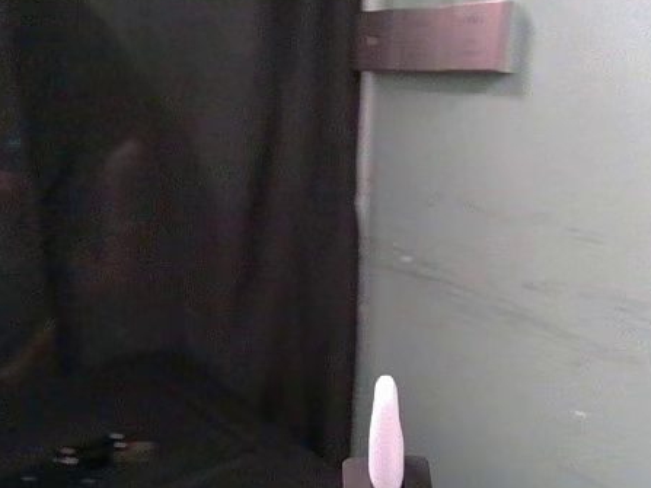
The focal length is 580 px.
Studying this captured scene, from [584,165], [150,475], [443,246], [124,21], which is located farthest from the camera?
[443,246]

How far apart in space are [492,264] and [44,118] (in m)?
0.660

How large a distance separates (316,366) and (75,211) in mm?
482

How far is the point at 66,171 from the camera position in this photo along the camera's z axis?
2.718 ft

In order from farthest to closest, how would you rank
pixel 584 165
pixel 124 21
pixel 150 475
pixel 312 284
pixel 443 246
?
pixel 312 284 → pixel 443 246 → pixel 124 21 → pixel 584 165 → pixel 150 475

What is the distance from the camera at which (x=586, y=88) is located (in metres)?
0.701

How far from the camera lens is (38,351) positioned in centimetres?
87.5

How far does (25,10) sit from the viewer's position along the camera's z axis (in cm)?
75.1

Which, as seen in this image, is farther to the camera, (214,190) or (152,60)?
(214,190)

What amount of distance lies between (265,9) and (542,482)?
817 millimetres

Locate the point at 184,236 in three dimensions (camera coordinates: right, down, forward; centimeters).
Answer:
(-22.9, -1.1, 94.0)

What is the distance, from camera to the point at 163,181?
2.958 feet

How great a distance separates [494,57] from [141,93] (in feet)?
1.633

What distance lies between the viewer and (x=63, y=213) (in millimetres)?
843

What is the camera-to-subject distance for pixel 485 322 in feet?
2.808

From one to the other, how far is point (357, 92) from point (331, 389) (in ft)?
1.727

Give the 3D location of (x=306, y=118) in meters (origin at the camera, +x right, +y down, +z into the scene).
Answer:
(-0.030, -0.202, 0.937)

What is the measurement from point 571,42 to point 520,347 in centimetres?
41.6

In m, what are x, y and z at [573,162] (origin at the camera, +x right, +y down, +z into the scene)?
(0.317, -0.104, 0.725)

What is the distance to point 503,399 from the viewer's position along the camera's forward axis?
2.788 feet

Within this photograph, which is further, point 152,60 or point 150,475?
point 152,60

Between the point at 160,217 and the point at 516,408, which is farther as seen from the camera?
the point at 160,217

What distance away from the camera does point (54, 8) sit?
2.516ft
